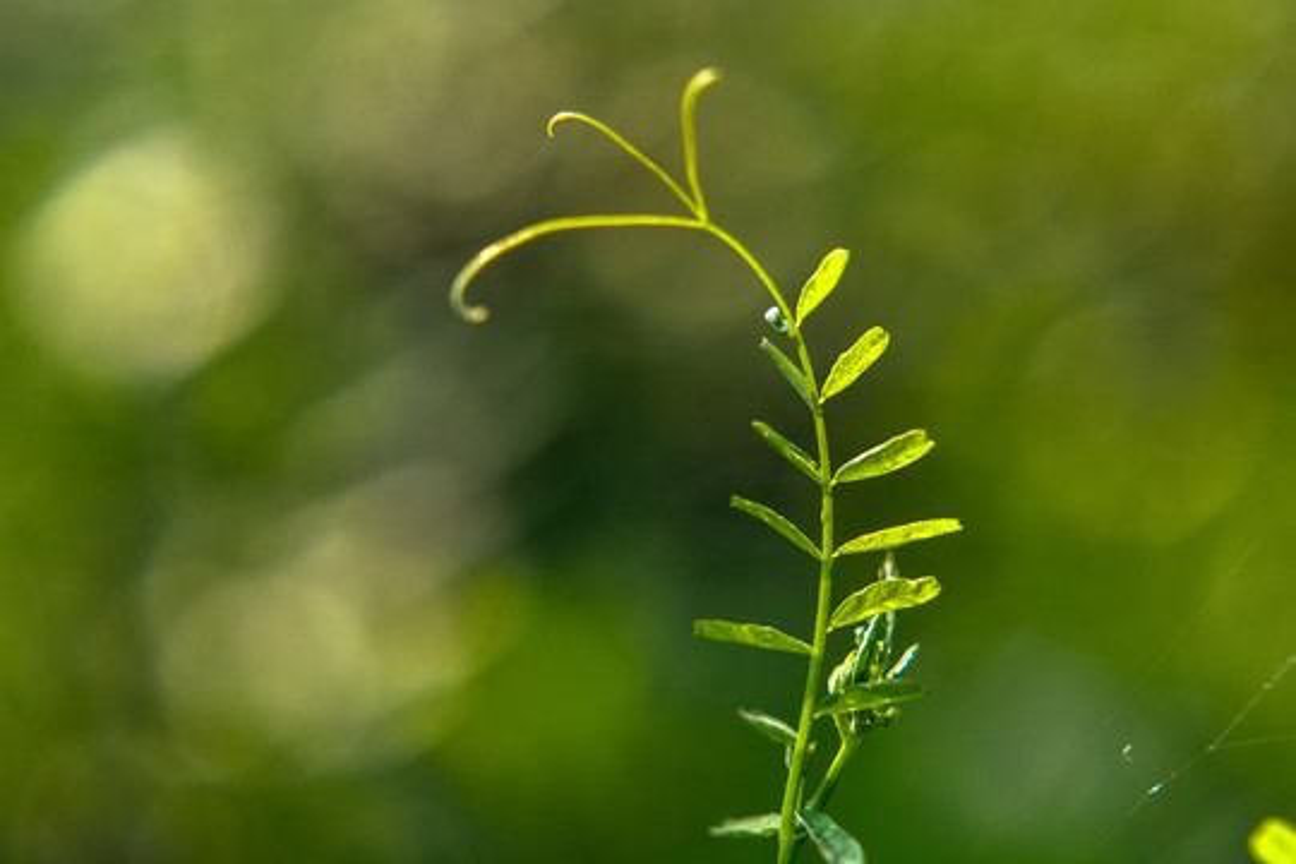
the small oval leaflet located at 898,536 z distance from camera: 6.8 in.
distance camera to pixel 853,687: 6.2 in.
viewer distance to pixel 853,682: 6.2 in.
